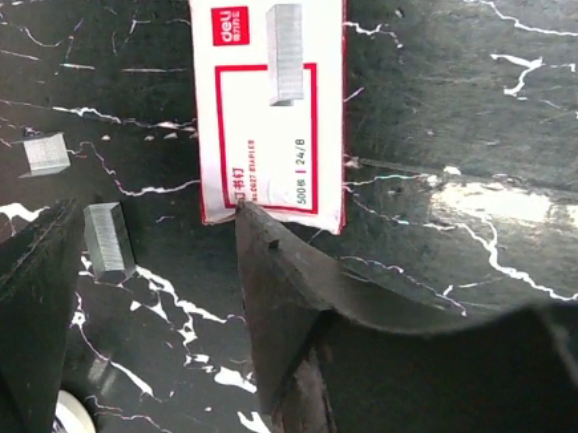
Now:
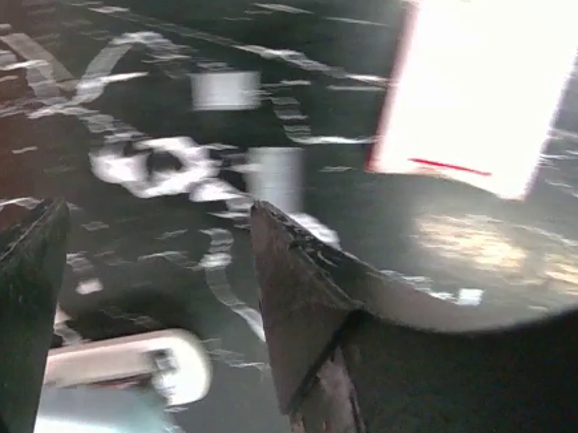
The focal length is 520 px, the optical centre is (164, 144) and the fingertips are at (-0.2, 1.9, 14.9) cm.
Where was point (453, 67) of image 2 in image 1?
[241, 105]
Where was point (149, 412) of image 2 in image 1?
out of view
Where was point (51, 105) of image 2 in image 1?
out of view
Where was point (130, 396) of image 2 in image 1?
out of view
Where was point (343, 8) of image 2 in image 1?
[128, 60]
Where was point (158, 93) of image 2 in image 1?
out of view
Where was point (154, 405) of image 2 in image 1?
out of view
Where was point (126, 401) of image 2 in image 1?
out of view
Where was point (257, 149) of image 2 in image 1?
[88, 207]
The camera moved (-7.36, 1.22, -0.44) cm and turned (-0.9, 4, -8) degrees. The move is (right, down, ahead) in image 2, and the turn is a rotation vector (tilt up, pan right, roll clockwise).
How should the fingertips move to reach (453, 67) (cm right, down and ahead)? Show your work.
In image 1: (241, 105)
Lens distortion: small
Corrected for the turn = (241, 105) rotated by (0.9, -4, 8) degrees = (210, 106)
Parallax in x = 210 − 453 = -243 px
Pixels from centre = 210 − 164 = 46 px
Depth = (focal length × move right − pixels from centre × move ahead) ÷ parallax = (520 × (-7.36) − 46 × (-0.44)) ÷ (-243) = (-3827.2 − (-20.24)) ÷ (-243) = -3806.96 ÷ (-243) = 15.7 cm
Right of the camera = (x − centre x) × depth ÷ focal length = (453 − 164) × 15.7 ÷ 520 = 8.7 cm
Down from the camera = (y − centre y) × depth ÷ focal length = (67 − 144) × 15.7 ÷ 520 = -2.3 cm
From the fingertips = (right, down, depth) − fingertips = (8.7, -2.3, 15.7) − (-0.2, 1.9, 14.9) = (8.9, -4.2, 0.8) cm
Between the fingers? no
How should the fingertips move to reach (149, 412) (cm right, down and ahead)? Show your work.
In image 1: out of view, so can't triangulate
Estimated depth ≈ 16.9 cm
Right of the camera = (x − centre x) × depth ÷ focal length = (149 − 164) × 16.9 ÷ 520 = -0.5 cm
Down from the camera = (y − centre y) × depth ÷ focal length = (412 − 144) × 16.9 ÷ 520 = 8.7 cm
From the fingertips = (right, down, depth) − fingertips = (-0.5, 8.7, 16.9) − (-0.2, 1.9, 14.9) = (-0.3, 6.8, 2.0) cm
Between the fingers? no
